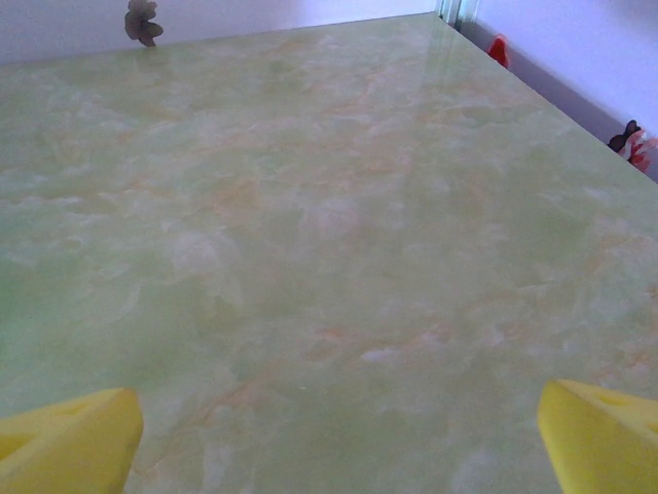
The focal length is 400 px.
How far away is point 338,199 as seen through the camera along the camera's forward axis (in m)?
0.24

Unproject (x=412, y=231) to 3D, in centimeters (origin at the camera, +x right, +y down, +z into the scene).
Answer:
(4.4, -0.9, 22.0)

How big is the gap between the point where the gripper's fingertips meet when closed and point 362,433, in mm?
67

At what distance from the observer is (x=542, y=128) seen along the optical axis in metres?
0.29

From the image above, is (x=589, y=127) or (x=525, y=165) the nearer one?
(x=525, y=165)

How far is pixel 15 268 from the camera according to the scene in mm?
202

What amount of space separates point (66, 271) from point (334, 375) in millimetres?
147

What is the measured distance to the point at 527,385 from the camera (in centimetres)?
16.3

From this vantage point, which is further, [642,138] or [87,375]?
[642,138]

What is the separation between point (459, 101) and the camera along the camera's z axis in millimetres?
313

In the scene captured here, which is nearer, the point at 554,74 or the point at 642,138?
the point at 642,138

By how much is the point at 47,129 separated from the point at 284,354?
10.09 inches

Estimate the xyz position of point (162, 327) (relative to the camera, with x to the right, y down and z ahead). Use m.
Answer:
(-0.076, 0.036, 0.180)

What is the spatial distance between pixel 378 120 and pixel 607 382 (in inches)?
8.38

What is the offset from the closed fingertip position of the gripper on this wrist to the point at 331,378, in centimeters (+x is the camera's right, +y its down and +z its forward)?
(-0.2, 1.7, 7.2)

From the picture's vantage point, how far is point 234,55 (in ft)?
1.21

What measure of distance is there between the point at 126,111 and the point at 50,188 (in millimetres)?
92

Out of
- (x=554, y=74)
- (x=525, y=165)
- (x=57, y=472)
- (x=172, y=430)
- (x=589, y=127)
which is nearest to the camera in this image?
(x=57, y=472)

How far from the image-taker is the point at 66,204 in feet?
0.77

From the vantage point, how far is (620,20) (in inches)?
11.09

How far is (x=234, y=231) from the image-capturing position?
0.721 feet

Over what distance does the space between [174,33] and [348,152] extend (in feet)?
0.80

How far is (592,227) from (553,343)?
0.09 meters

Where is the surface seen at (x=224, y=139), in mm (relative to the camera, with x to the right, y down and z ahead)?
(-75, -75, 278)

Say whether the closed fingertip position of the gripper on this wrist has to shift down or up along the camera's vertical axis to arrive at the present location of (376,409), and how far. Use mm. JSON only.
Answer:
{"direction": "down", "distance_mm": 27}

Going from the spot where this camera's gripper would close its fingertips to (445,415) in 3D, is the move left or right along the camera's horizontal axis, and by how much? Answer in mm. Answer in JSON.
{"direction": "right", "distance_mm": 42}

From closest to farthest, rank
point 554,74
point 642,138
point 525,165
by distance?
point 525,165, point 642,138, point 554,74
